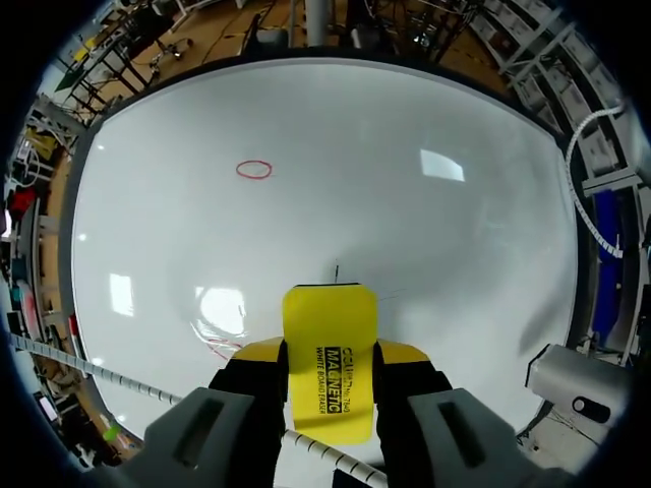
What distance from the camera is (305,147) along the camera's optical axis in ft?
0.56

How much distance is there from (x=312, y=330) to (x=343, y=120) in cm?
17.7

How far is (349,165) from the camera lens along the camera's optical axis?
0.562 feet

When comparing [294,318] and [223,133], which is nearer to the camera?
[294,318]

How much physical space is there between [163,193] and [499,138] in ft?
1.29

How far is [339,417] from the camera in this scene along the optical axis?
0.09m

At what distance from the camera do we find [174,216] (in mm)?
164

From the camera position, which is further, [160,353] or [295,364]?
[160,353]

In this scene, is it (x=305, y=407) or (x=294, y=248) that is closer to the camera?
(x=305, y=407)

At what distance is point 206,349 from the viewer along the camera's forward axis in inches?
6.31

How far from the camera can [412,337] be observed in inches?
6.59

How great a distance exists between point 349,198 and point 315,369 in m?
0.13

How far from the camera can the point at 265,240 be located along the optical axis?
0.17m

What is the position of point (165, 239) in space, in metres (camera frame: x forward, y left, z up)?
(0.163, 0.161, 0.009)

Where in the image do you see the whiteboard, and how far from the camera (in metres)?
[408, 255], 0.170 metres

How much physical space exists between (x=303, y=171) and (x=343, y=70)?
137 millimetres

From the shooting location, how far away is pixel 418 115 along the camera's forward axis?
176 millimetres

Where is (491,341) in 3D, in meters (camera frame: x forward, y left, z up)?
(0.170, -0.177, -0.101)
